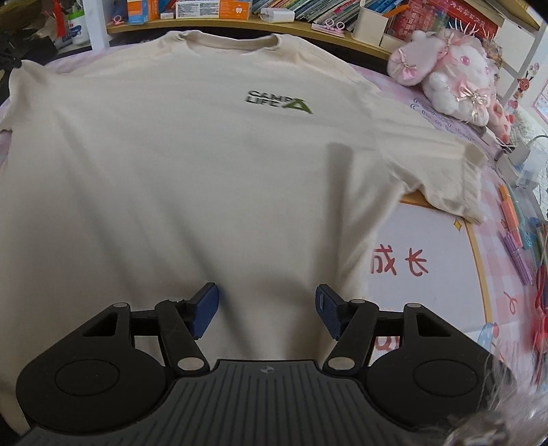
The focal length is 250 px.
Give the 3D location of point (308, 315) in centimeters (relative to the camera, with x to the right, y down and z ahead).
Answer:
(2.5, 5.1, 14.7)

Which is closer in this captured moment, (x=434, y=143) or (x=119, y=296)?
(x=119, y=296)

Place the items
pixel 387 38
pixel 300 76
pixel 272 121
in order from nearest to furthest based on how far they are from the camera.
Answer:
pixel 272 121
pixel 300 76
pixel 387 38

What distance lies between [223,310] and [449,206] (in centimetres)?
24.0

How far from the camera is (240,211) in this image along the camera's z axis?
16.6 centimetres

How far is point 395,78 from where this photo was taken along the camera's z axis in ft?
1.20

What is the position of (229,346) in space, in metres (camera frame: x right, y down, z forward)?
(-0.022, 0.071, 0.143)

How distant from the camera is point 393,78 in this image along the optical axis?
0.37m

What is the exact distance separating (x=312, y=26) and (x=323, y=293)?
0.49m

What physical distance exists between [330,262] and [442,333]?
0.10 metres

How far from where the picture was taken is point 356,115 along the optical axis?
0.767 feet

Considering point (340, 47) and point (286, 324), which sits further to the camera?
point (340, 47)

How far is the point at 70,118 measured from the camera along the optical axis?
192 mm

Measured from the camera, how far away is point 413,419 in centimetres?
3.5

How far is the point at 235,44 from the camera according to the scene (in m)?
0.31

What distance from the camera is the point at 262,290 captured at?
0.15 m

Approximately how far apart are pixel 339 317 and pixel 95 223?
0.525 ft

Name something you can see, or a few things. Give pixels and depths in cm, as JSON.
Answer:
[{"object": "bookshelf", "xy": [219, 24], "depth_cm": 35.7}, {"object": "cream T-shirt", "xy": [191, 165], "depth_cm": 17.9}]
